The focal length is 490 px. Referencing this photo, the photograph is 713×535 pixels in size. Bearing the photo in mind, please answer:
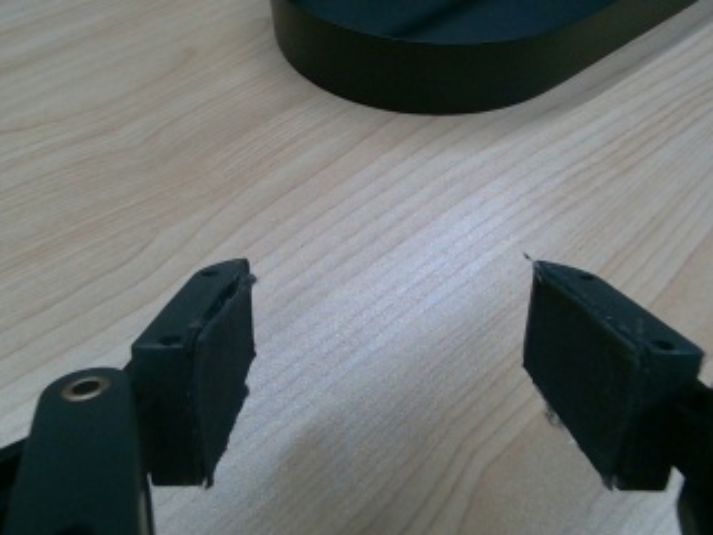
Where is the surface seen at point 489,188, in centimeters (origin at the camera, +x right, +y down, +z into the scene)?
(4.7, -2.8, 17.3)

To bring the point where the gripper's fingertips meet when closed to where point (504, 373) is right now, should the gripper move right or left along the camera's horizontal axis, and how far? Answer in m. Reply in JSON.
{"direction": "right", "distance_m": 0.034}

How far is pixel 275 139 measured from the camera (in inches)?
7.42

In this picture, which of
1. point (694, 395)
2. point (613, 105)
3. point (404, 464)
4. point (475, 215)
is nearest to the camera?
point (694, 395)

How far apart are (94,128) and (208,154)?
5.3 centimetres

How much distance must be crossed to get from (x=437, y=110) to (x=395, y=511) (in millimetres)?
146

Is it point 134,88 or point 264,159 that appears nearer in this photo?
point 264,159

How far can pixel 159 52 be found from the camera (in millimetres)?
224

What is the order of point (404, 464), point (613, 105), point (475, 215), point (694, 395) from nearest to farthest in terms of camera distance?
point (694, 395) → point (404, 464) → point (475, 215) → point (613, 105)

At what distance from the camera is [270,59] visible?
8.62 inches

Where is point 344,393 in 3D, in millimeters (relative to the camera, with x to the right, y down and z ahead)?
(-3, 34, 131)

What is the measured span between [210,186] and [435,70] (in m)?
0.094

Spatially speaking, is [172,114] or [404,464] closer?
[404,464]

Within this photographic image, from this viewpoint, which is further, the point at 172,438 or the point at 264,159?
the point at 264,159

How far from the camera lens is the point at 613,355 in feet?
0.238

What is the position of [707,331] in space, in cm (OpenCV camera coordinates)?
(10.1, 1.8, 14.0)

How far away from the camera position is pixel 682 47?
219 mm

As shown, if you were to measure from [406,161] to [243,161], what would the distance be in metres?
0.061

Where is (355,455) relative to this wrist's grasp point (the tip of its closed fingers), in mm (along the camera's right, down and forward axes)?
(-7, 40, 8)

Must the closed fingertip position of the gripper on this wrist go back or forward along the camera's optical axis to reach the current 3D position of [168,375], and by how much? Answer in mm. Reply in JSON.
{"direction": "back", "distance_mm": 46}

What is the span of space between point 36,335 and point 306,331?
0.081m

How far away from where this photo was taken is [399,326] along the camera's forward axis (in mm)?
142

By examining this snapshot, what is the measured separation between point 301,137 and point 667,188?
134 millimetres

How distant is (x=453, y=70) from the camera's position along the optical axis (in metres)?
0.180

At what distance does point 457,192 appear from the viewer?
17.2 centimetres

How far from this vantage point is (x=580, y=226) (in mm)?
162

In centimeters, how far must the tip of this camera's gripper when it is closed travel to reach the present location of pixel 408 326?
3.1
